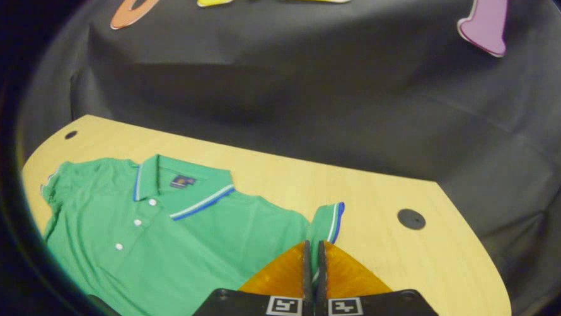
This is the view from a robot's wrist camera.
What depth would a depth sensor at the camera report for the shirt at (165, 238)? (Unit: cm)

19.2 centimeters

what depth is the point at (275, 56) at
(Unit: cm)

32.3 centimeters

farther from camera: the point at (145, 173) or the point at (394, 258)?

the point at (145, 173)

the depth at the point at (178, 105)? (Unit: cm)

44.3 centimeters

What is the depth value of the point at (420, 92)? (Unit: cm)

28.6 centimeters

